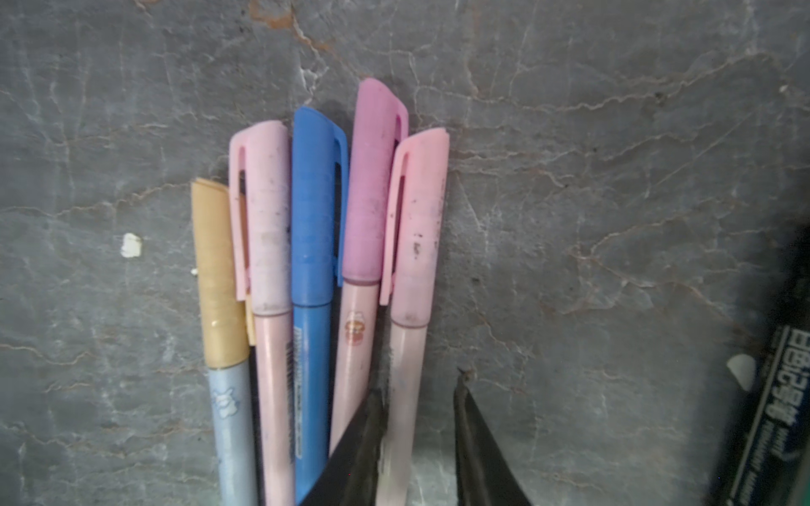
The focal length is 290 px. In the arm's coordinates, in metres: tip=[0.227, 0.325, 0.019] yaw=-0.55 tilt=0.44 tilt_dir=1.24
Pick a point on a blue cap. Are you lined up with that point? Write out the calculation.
Blue cap: at (319, 139)
Going straight down, the gripper lands at: (411, 406)
Offset right in the image ≈ -0.029 m
Offset up in the image ≈ 0.081 m
Image right, in the arm's axes = (cos(yaw), sin(yaw)) = (cos(-0.55), sin(-0.55)) = (0.853, -0.523)
Image up, in the arm's axes = (-sin(yaw), cos(yaw)) = (0.523, 0.853)
Move = offset right · image right + offset up · image up = -0.029 · (0.853, -0.523) + 0.081 · (0.523, 0.853) = (0.018, 0.084) m
Target = tip + move = (0.227, 0.325) + (0.018, 0.084) = (0.245, 0.409) m
Length of the move = √(0.018² + 0.084²) = 0.086 m
Lined up (within 0.02 m)? 0.086 ≥ 0.02, so no
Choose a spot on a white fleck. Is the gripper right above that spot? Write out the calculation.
White fleck: at (133, 243)
Going straight down, the gripper lands at: (411, 406)
Offset right in the image ≈ -0.104 m
Offset up in the image ≈ 0.050 m
Image right, in the arm's axes = (cos(yaw), sin(yaw)) = (cos(-0.55), sin(-0.55)) = (0.853, -0.523)
Image up, in the arm's axes = (-sin(yaw), cos(yaw)) = (0.523, 0.853)
Move = offset right · image right + offset up · image up = -0.104 · (0.853, -0.523) + 0.050 · (0.523, 0.853) = (-0.063, 0.097) m
Target = tip + move = (0.227, 0.325) + (-0.063, 0.097) = (0.164, 0.422) m
Length of the move = √((-0.063)² + 0.097²) = 0.116 m
Lined up (within 0.02 m)? 0.116 ≥ 0.02, so no
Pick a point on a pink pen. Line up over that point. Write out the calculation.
Pink pen: at (381, 114)
Going straight down, the gripper lands at: (411, 406)
Offset right in the image ≈ -0.009 m
Offset up in the image ≈ 0.087 m
Image right, in the arm's axes = (cos(yaw), sin(yaw)) = (cos(-0.55), sin(-0.55)) = (0.853, -0.523)
Image up, in the arm's axes = (-sin(yaw), cos(yaw)) = (0.523, 0.853)
Move = offset right · image right + offset up · image up = -0.009 · (0.853, -0.523) + 0.087 · (0.523, 0.853) = (0.038, 0.079) m
Target = tip + move = (0.227, 0.325) + (0.038, 0.079) = (0.265, 0.404) m
Length of the move = √(0.038² + 0.079²) = 0.088 m
Lined up before the move (within 0.02 m)? 0.088 ≥ 0.02, so no
